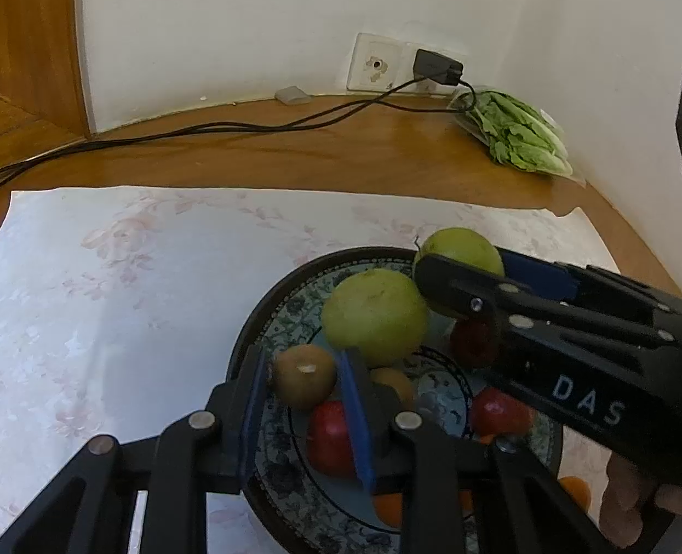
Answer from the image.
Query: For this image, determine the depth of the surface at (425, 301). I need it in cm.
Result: 14.3 centimeters.
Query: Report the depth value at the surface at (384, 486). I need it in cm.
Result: 6.7 centimeters.
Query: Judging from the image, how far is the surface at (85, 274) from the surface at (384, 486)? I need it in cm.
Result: 18.0 centimeters.
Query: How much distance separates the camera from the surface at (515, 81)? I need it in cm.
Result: 56.3 centimeters.
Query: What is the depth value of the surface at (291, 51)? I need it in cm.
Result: 32.8 centimeters.
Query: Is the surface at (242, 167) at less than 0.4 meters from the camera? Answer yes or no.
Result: Yes.
